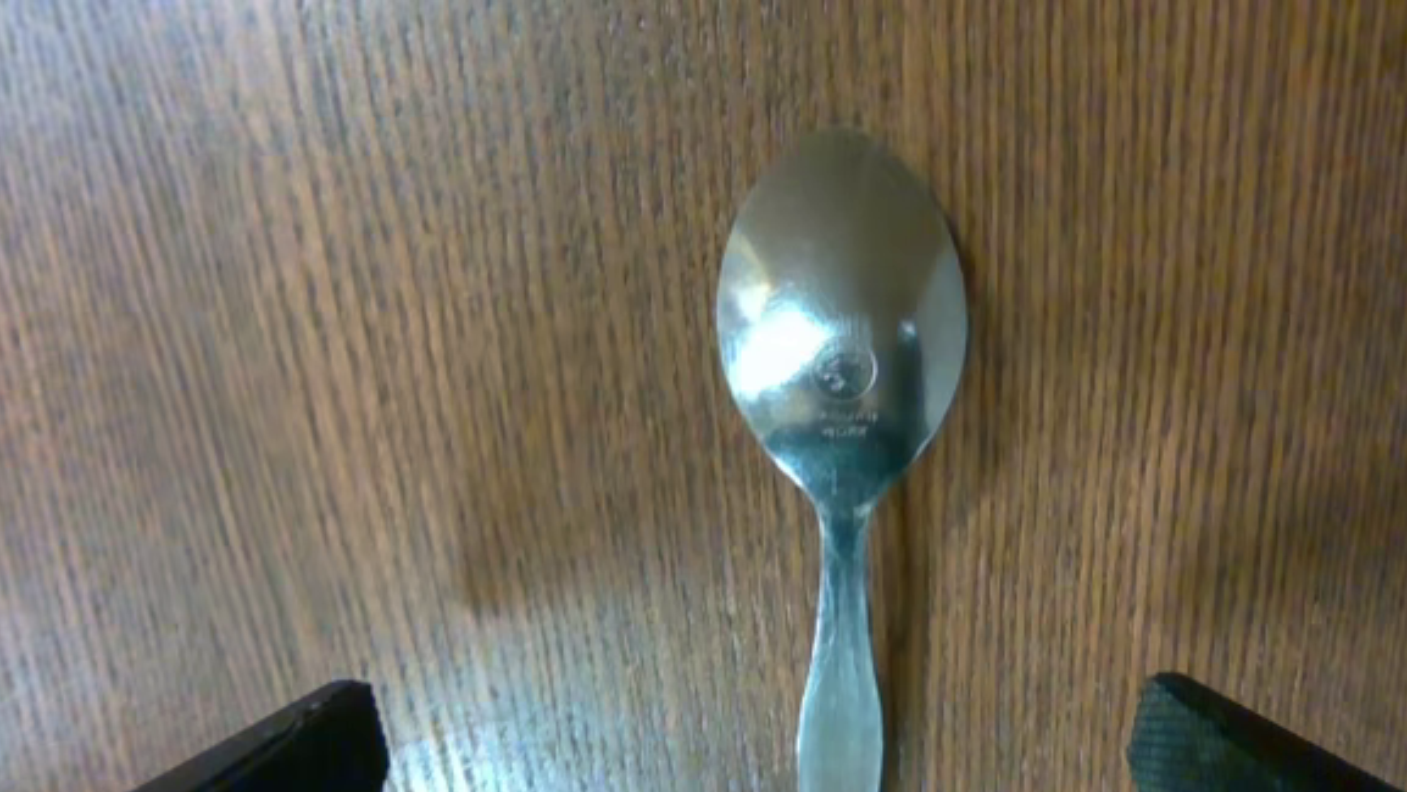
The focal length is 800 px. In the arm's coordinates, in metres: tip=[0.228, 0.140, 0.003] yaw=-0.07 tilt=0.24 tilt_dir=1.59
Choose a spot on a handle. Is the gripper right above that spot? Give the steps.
Handle: at (840, 717)
Spot straight below the gripper: (759, 657)
Gap right in the image ≈ 0.010 m
Gap up in the image ≈ 0.000 m
Image right, in the arm's axes = (cos(yaw), sin(yaw)) = (cos(-0.07), sin(-0.07)) = (0.998, -0.070)
Image up, in the arm's axes = (-sin(yaw), cos(yaw)) = (0.070, 0.998)
Move = gap right * image right + gap up * image up = 0.010 * (0.998, -0.070) + 0.000 * (0.070, 0.998) = (0.010, -0.001) m
New position = tip + move = (0.228, 0.140) + (0.010, -0.001) = (0.238, 0.139) m
Length of the move = sqrt(0.010^2 + (-0.001)^2) = 0.010 m
Lined up (within 0.02 m)? 0.010 < 0.02, so yes
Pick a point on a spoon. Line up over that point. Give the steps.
Spoon: at (840, 283)
Spot straight below the gripper: (759, 657)
Gap right in the image ≈ 0.008 m
Gap up in the image ≈ 0.052 m
Image right, in the arm's axes = (cos(yaw), sin(yaw)) = (cos(-0.07), sin(-0.07)) = (0.998, -0.070)
Image up, in the arm's axes = (-sin(yaw), cos(yaw)) = (0.070, 0.998)
Move = gap right * image right + gap up * image up = 0.008 * (0.998, -0.070) + 0.052 * (0.070, 0.998) = (0.012, 0.051) m
New position = tip + move = (0.228, 0.140) + (0.012, 0.051) = (0.240, 0.191) m
Length of the move = sqrt(0.012^2 + 0.051^2) = 0.052 m
Lined up before the move (within 0.02 m)? 0.052 >= 0.02, so no
